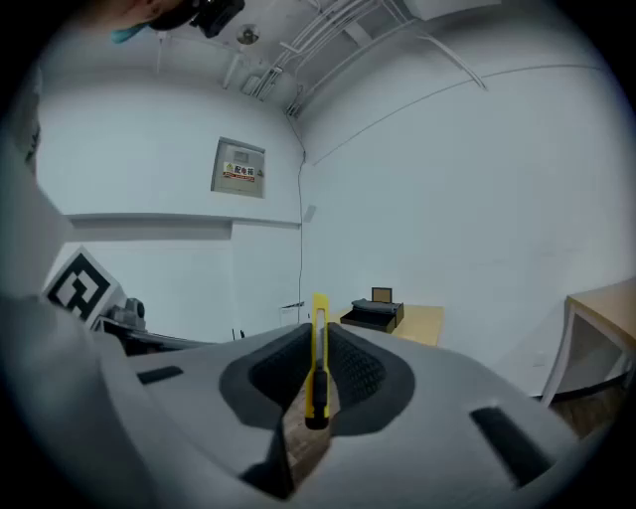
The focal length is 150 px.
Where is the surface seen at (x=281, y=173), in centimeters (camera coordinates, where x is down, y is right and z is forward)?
(-77.7, -37.2, 138.0)

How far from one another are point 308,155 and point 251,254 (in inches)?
49.39

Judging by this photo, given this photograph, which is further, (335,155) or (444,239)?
(335,155)

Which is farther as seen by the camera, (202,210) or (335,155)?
(335,155)

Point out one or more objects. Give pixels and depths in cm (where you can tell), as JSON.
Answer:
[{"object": "box", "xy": [373, 317], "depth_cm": 69.0}, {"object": "yellow utility knife", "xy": [319, 358]}]

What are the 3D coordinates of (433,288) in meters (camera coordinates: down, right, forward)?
(0.221, 0.672, 0.741)

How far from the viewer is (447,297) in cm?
67.9

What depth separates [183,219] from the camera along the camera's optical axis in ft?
2.88

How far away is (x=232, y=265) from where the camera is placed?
1.08 meters

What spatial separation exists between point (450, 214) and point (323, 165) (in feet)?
3.92

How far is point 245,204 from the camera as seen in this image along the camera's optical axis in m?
1.13

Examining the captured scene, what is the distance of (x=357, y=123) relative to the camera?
106.2 centimetres

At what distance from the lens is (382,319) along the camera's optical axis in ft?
2.16

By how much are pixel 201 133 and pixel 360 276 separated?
69.73 inches

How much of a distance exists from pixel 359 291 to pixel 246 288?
0.89 m

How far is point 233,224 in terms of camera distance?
1089 mm

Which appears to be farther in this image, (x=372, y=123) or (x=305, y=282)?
(x=305, y=282)

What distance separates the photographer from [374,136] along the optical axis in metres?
0.97
